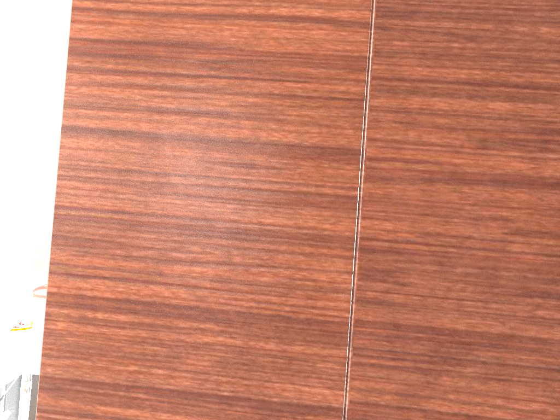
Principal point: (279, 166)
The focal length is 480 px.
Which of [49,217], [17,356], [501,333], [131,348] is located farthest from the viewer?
[49,217]

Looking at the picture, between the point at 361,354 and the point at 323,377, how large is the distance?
70 millimetres

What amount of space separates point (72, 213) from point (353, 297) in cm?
48

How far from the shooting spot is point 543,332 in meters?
0.73

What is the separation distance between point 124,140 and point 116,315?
0.28 metres

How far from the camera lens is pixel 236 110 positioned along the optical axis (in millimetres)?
780

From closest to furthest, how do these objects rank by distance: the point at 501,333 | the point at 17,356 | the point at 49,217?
the point at 501,333 < the point at 17,356 < the point at 49,217

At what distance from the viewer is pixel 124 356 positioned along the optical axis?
2.56 ft

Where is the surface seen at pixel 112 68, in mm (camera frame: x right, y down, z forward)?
(-277, -164, 800)

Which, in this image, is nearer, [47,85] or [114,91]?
[114,91]

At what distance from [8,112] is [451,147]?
5363mm

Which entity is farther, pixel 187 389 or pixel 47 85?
pixel 47 85

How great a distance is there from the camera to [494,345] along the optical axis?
0.73 meters

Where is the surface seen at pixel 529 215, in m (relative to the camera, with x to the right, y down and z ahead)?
(0.38, 0.07, 0.74)

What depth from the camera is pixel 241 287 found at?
769mm

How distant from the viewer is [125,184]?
791 millimetres

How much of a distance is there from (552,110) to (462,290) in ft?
1.01

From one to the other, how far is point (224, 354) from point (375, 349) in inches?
9.3

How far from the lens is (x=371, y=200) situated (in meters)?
0.76

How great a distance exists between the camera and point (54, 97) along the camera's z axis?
5032 millimetres

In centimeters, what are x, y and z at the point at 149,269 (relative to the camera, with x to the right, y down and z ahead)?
(-21, 17, 78)

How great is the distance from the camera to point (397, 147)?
76 cm
